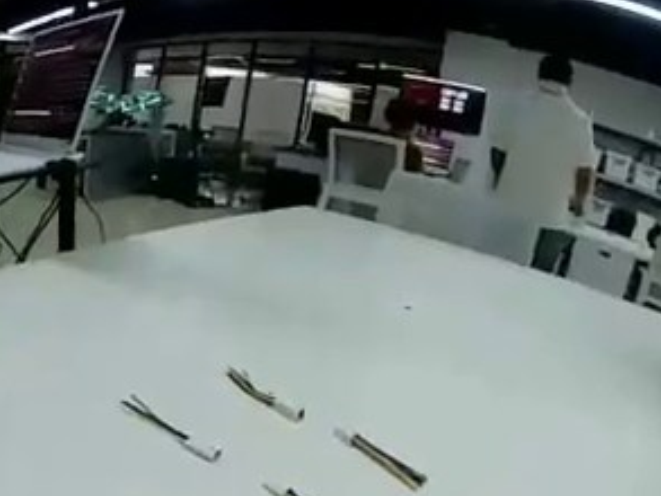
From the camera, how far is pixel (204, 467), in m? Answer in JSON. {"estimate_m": 0.289}
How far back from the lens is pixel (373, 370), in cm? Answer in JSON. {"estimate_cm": 46.9}
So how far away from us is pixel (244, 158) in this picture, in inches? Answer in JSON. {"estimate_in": 207.2}
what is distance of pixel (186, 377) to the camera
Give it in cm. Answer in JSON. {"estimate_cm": 39.8}
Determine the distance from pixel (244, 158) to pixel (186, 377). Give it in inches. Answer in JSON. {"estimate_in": 199.3}
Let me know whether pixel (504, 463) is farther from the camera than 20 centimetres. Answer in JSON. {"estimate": true}
